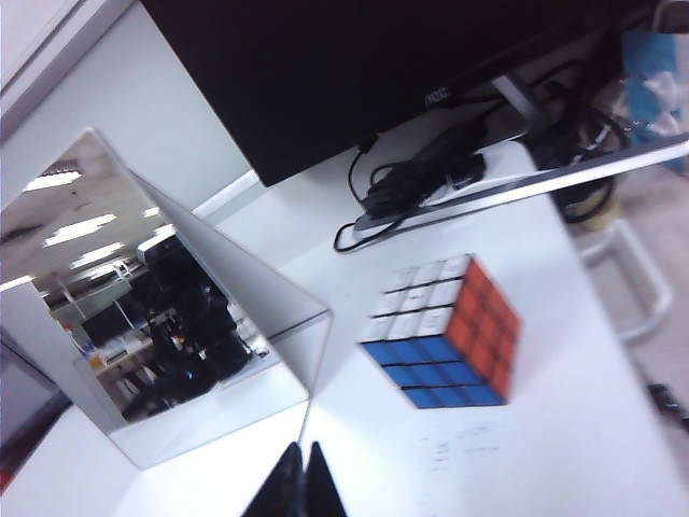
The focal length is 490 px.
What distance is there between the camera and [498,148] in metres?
0.482

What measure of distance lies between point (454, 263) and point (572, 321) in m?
0.070

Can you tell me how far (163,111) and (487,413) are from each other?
566 millimetres

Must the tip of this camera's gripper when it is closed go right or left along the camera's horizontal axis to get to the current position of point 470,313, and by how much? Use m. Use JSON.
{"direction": "right", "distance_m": 0.070}

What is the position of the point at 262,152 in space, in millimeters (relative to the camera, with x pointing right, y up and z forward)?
(-103, 121, 568)

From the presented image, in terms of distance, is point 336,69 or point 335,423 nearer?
point 335,423

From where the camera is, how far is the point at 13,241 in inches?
13.45

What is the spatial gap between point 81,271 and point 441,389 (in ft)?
0.853

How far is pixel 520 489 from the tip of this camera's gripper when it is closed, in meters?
0.154

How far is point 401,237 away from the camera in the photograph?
474mm

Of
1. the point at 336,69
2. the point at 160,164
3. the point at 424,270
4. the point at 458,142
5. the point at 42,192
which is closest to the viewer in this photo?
the point at 424,270

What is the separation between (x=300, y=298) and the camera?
0.422m

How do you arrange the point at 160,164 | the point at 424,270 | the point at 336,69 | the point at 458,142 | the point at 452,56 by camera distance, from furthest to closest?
the point at 160,164 > the point at 458,142 > the point at 336,69 > the point at 452,56 > the point at 424,270

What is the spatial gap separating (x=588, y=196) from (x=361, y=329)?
0.208m

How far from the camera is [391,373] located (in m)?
0.270

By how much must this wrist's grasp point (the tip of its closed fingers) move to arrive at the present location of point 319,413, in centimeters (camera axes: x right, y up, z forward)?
(-1.3, -7.1, 24.5)

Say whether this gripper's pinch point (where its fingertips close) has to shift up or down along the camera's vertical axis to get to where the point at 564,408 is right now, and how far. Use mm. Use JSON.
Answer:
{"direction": "down", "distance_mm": 33}

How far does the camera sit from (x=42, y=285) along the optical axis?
1.172 feet

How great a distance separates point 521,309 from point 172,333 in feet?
0.781

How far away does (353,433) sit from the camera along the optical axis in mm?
302

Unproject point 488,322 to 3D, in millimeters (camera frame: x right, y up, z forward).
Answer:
(72, -34, 257)

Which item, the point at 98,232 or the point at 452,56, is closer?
the point at 98,232

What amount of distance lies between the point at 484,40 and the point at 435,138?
18.0 cm

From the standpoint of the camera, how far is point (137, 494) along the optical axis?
1.345 ft

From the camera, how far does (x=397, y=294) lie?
27.9 centimetres

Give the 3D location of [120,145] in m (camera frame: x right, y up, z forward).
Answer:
(-0.316, 0.152, 0.675)

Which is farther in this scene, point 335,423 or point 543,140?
point 543,140
